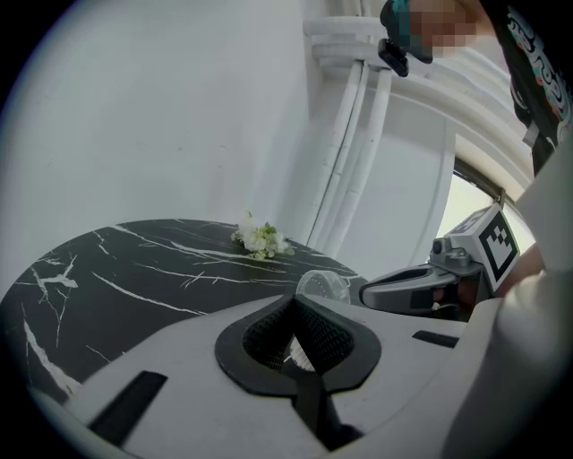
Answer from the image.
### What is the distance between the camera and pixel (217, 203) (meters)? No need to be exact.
0.51 m.

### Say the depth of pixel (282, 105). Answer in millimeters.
576 mm.

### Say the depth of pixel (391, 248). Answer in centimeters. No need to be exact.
76 cm.

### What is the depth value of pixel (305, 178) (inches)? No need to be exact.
36 in.

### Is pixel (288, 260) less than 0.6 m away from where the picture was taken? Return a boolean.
True

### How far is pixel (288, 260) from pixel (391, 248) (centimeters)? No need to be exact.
78 cm.

